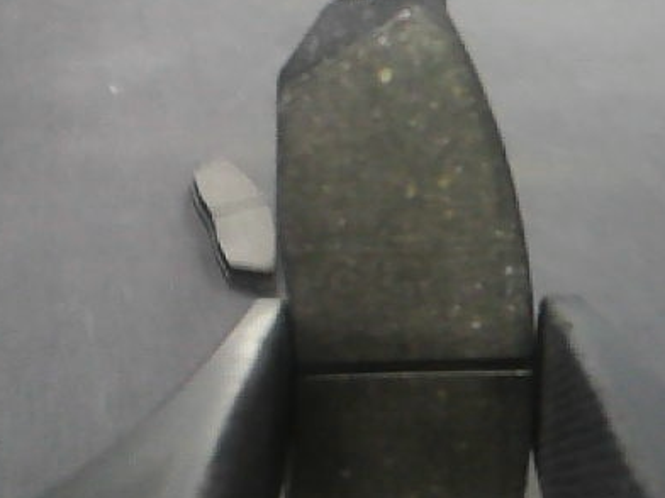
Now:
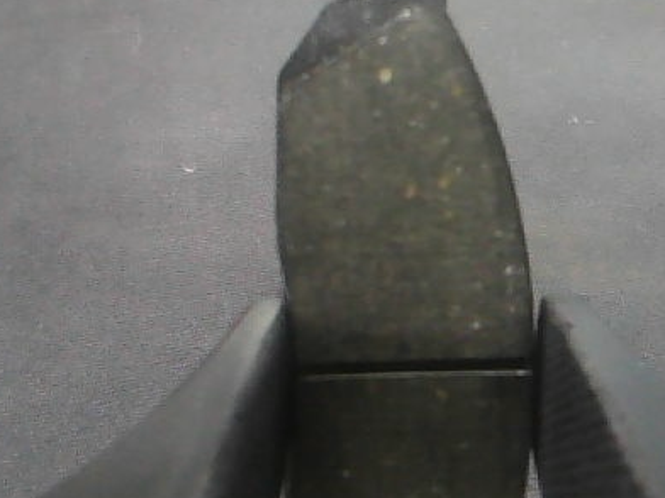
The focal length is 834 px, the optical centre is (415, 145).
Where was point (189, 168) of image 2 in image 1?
[115, 88]
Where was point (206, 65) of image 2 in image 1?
[134, 7]
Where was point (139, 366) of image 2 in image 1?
[68, 235]
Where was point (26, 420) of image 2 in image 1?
out of view
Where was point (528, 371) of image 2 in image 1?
on the gripper
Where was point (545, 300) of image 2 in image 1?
on the gripper
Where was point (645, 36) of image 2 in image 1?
out of view
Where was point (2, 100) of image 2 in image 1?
out of view
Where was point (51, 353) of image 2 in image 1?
out of view
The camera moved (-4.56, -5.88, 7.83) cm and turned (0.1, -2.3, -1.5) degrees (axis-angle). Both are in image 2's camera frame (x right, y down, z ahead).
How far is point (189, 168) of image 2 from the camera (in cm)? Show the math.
In image 1: (115, 88)
Lens distortion: small
Corrected for the turn = (115, 88) rotated by (-0.1, 2.3, 1.5) degrees = (154, 83)
Disparity in y = 83 - 168 = -85 px
Pixels from centre = 83 - 145 = -62 px
Depth = (focal length * move down - pixels from centre * move ahead) / disparity = (834 * (-5.88) - (-62) * 7.83) / (-85) = (-4903.92 - (-485.46)) / (-85) = -4418.46 / (-85) = 52.0 cm
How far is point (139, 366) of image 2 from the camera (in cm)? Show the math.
In image 1: (68, 235)
Lens distortion: small
Corrected for the turn = (68, 235) rotated by (-0.1, 2.3, 1.5) degrees = (104, 227)
Disparity in y = 227 - 366 = -139 px
Pixels from centre = 227 - 145 = 82 px
Depth = (focal length * move down - pixels from centre * move ahead) / disparity = (834 * (-5.88) - 82 * 7.83) / (-139) = (-4903.92 - 642.06) / (-139) = -5545.98 / (-139) = 39.9 cm
